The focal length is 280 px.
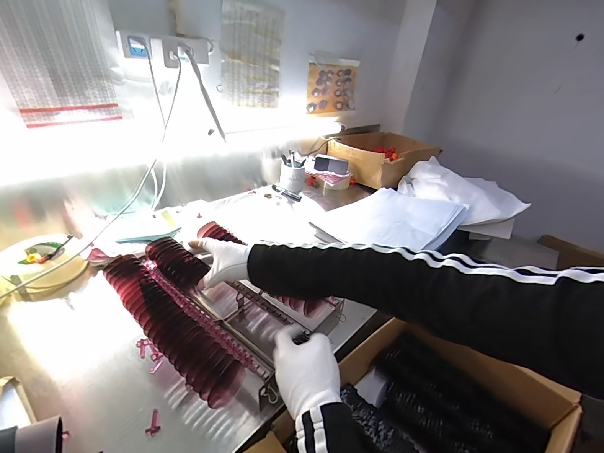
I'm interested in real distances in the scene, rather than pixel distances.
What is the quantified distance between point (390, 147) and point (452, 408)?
1.14 metres

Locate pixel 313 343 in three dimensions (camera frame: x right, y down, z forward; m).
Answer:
(0.014, 0.143, 0.341)

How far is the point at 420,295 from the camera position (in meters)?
0.32

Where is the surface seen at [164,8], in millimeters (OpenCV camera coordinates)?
(-294, -468, 597)

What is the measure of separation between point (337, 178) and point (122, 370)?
2.707 feet

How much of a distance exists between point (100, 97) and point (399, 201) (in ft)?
2.90

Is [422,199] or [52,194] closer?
[52,194]

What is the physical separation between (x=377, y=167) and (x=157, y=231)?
0.77 meters

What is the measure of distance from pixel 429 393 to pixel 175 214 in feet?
2.38

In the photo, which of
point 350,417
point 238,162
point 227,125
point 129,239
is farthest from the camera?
point 238,162

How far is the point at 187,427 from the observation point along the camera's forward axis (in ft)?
1.19

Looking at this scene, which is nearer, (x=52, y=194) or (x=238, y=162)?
(x=52, y=194)

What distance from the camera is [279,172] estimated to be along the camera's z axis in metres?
1.06

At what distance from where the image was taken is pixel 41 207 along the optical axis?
0.64 meters

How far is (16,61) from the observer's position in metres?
0.48

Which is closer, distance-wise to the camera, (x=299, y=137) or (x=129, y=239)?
(x=129, y=239)

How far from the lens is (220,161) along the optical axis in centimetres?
89.8

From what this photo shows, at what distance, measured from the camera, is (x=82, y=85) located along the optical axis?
21.86 inches

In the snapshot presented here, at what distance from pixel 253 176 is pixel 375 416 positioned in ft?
2.59

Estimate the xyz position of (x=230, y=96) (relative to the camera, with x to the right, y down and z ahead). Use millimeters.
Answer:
(-205, -369, 795)

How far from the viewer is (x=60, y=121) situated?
0.55 meters

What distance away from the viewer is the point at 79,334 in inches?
21.85

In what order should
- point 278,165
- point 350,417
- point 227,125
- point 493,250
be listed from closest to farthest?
point 350,417, point 227,125, point 278,165, point 493,250
